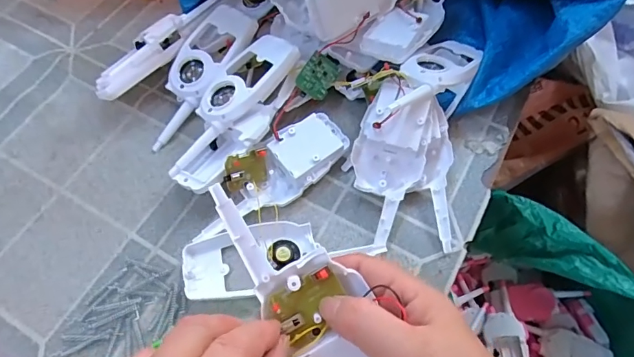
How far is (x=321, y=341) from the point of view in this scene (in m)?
0.241

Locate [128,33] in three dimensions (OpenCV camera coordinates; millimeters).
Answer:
(-220, -170, 521)

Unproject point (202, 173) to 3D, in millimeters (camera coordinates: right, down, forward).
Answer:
(-106, -5, 412)

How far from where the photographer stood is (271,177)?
1.389 ft

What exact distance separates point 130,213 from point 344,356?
0.265 m

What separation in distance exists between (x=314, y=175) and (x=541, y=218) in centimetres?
50.1

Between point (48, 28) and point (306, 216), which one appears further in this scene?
point (48, 28)

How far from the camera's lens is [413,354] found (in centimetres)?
21.0

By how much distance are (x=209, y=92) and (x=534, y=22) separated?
348 millimetres

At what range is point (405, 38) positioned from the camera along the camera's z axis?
42.9cm

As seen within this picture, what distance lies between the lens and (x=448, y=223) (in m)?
0.394

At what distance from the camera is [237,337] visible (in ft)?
0.658

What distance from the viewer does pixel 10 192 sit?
42.7 centimetres

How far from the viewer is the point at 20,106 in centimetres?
47.2

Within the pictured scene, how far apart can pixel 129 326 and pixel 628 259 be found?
0.859 metres

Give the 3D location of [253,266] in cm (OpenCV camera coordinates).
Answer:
(-3.5, 4.8, 24.5)

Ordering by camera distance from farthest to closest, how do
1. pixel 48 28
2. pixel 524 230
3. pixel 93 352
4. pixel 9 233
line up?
pixel 524 230, pixel 48 28, pixel 9 233, pixel 93 352

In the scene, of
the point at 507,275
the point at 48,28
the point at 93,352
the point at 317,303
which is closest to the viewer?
the point at 317,303

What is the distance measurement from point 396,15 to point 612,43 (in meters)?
0.642

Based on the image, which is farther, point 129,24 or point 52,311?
point 129,24

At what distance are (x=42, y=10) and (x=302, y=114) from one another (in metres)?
0.356

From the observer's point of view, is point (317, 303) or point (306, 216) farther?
point (306, 216)

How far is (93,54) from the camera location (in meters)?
0.508
